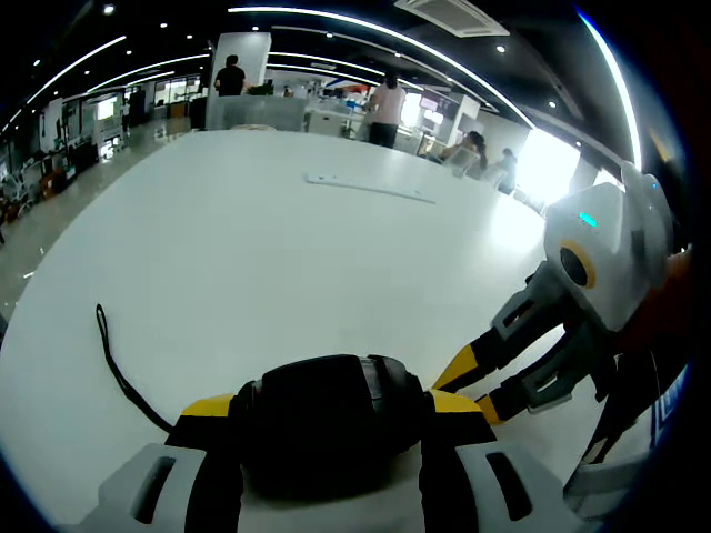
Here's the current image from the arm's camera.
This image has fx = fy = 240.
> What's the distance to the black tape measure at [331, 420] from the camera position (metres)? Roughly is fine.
Its depth is about 0.07 metres.
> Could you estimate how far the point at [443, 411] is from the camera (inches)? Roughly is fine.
About 3 inches from the camera.
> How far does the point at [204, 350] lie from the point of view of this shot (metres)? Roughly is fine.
0.15 metres or so.
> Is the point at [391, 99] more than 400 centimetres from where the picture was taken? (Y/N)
N
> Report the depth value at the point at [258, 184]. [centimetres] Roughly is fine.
About 36 centimetres.
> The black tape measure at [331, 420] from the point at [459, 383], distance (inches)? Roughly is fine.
About 5 inches apart.
